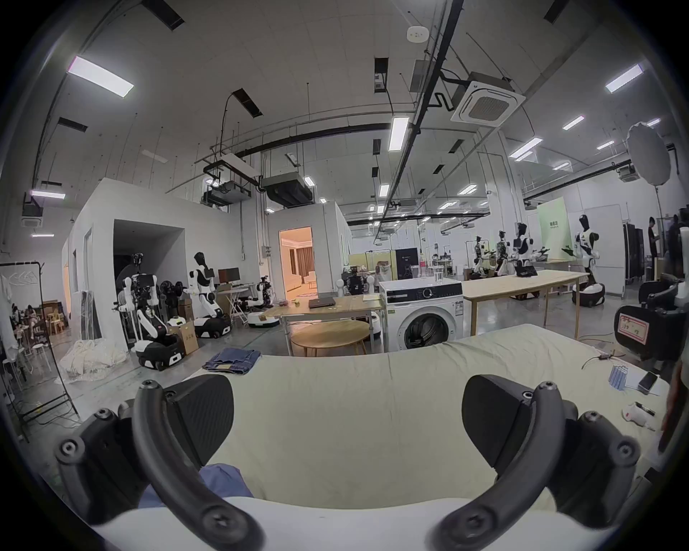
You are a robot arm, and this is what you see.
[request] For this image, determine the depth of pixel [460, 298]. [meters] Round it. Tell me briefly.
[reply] The distance from the camera to pixel [460, 298] is 1.34 m.
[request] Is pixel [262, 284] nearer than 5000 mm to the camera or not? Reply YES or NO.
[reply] YES.
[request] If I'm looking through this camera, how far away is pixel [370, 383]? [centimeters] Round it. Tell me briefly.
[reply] Pixel [370, 383] appears at a camera distance of 74 cm.
